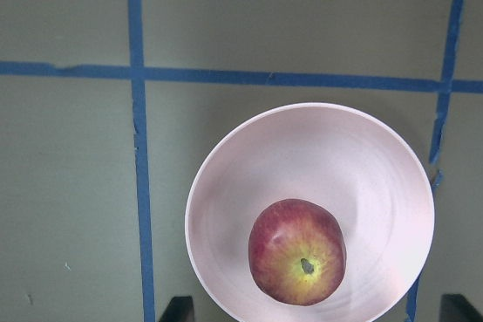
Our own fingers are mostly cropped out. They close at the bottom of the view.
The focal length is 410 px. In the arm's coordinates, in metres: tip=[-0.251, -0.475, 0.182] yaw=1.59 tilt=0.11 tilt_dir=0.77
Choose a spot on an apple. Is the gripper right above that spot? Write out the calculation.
Apple: at (297, 253)
Going straight down, the gripper lands at: (292, 208)
Offset right in the image ≈ 0.002 m
Offset up in the image ≈ -0.024 m
Image right, in the arm's axes = (cos(yaw), sin(yaw)) = (cos(1.59), sin(1.59)) = (-0.019, 1.000)
Image up, in the arm's axes = (-sin(yaw), cos(yaw)) = (-1.000, -0.019)
Move = offset right × image right + offset up × image up = 0.002 × (-0.019, 1.000) + (-0.024) × (-1.000, -0.019) = (0.024, 0.002) m
Goal = tip + move = (-0.251, -0.475) + (0.024, 0.002) = (-0.227, -0.473) m
Length of the move = √(0.024² + 0.002²) = 0.024 m
Lined up (within 0.02 m)? 0.024 ≥ 0.02, so no
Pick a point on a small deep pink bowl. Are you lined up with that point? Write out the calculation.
Small deep pink bowl: at (328, 154)
Going straight down, the gripper lands at: (292, 208)
Offset right in the image ≈ 0.032 m
Offset up in the image ≈ 0.031 m
Image right, in the arm's axes = (cos(yaw), sin(yaw)) = (cos(1.59), sin(1.59)) = (-0.019, 1.000)
Image up, in the arm's axes = (-sin(yaw), cos(yaw)) = (-1.000, -0.019)
Move = offset right × image right + offset up × image up = 0.032 × (-0.019, 1.000) + 0.031 × (-1.000, -0.019) = (-0.032, 0.031) m
Goal = tip + move = (-0.251, -0.475) + (-0.032, 0.031) = (-0.283, -0.444) m
Length of the move = √((-0.032)² + 0.031²) = 0.045 m
Lined up (within 0.02 m)? 0.045 ≥ 0.02, so no
